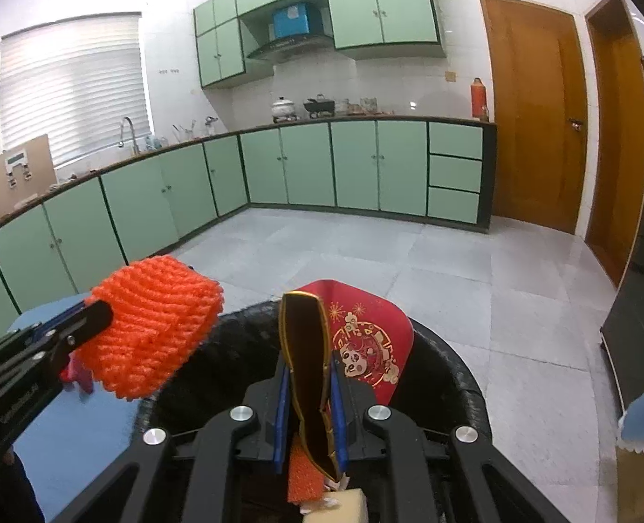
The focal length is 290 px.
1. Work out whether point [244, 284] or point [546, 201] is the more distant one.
point [546, 201]
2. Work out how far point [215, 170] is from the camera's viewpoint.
2.31m
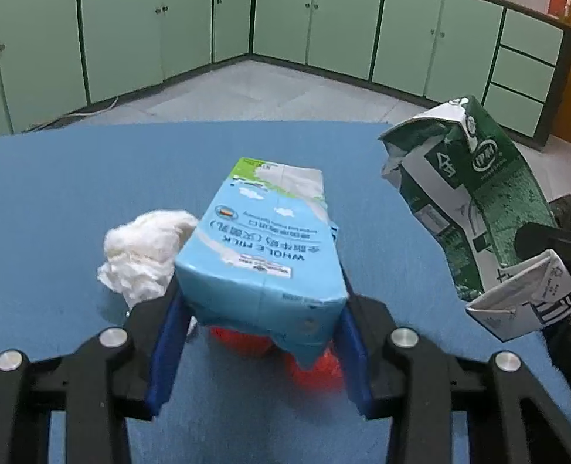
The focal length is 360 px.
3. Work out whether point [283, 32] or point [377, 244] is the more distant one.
point [283, 32]
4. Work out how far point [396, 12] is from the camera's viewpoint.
1.78m
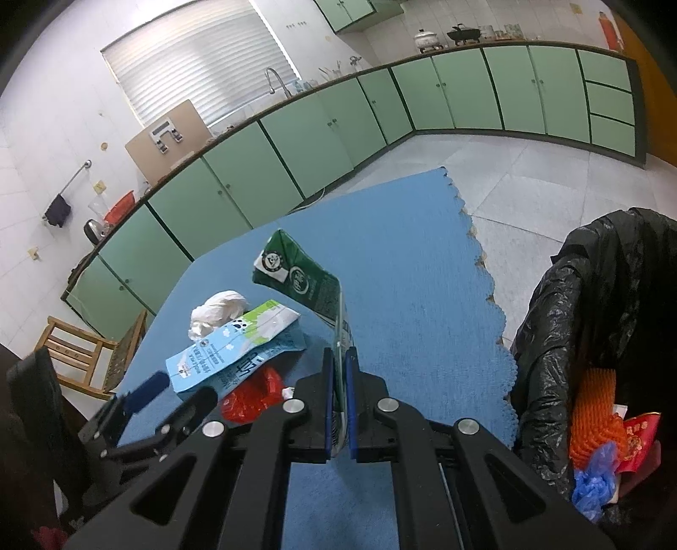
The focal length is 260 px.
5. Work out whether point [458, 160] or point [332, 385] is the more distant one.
point [458, 160]
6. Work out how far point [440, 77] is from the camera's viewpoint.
1.48m
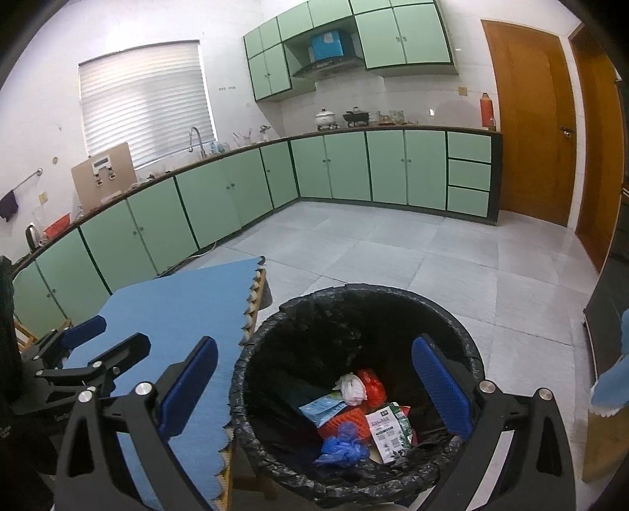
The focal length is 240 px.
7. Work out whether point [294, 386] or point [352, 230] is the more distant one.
point [352, 230]
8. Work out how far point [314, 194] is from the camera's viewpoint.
2.67m
